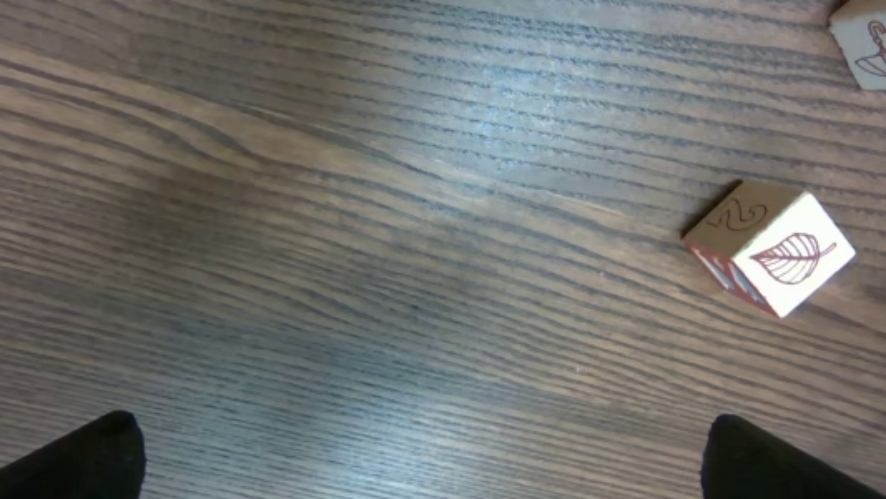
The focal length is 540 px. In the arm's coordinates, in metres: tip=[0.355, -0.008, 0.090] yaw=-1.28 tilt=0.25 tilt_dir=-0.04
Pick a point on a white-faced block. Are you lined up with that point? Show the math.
White-faced block: pixel (770, 245)
Where the gripper would land: (391, 287)
Error right in the picture: about 0.115 m
Error up in the picture: about 0.021 m
Picture right, in the arm's axes = (cos(yaw), sin(yaw)) = (cos(-1.28), sin(-1.28)) = (0.287, -0.958)
Picture up, in the arm's axes = (-sin(yaw), cos(yaw)) = (0.958, 0.287)
Move = error right * picture right + error up * picture up = 0.115 * (0.287, -0.958) + 0.021 * (0.958, 0.287) = (0.053, -0.104) m
Target = tip + move = (0.355, -0.008) + (0.053, -0.104) = (0.408, -0.112) m
Distance to move = sqrt(0.053^2 + (-0.104)^2) = 0.117 m
Lined up (within 0.02 m)? 0.117 >= 0.02, so no
